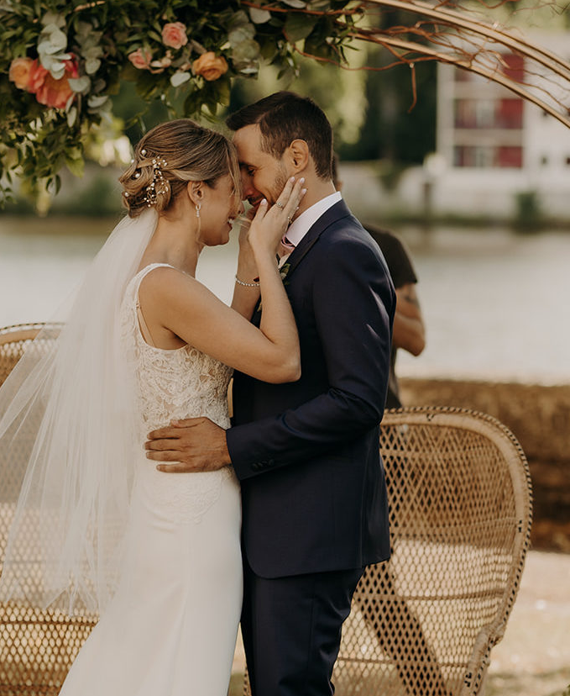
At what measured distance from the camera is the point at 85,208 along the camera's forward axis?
4037cm

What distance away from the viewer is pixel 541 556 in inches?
309

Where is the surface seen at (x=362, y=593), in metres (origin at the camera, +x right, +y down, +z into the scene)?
(0.23, 0.73, 3.72)

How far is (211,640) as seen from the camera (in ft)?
9.43

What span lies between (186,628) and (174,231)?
0.93 meters

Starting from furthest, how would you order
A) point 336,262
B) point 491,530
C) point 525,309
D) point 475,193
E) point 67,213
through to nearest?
point 475,193
point 67,213
point 525,309
point 491,530
point 336,262

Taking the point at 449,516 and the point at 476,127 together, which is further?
the point at 476,127

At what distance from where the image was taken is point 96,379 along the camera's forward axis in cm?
300

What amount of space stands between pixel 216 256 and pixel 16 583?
37278 millimetres

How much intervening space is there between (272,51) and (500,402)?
15.8ft

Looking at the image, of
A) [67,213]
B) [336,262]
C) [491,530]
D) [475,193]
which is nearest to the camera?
[336,262]

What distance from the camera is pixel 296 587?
2830 millimetres

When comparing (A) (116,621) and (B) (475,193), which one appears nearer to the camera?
(A) (116,621)

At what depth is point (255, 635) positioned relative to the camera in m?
2.87

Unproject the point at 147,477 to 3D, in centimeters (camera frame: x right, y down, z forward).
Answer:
(-33, 31, 295)

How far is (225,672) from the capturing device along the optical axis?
2920 mm

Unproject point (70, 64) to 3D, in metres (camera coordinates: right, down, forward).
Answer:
(-0.61, -0.80, 3.55)

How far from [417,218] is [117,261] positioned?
44.3 meters

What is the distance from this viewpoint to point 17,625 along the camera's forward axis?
12.4 ft

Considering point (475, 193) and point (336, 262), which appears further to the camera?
point (475, 193)

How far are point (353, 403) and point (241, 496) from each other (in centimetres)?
40

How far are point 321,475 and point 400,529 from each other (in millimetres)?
1034

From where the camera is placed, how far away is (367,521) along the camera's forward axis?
293cm
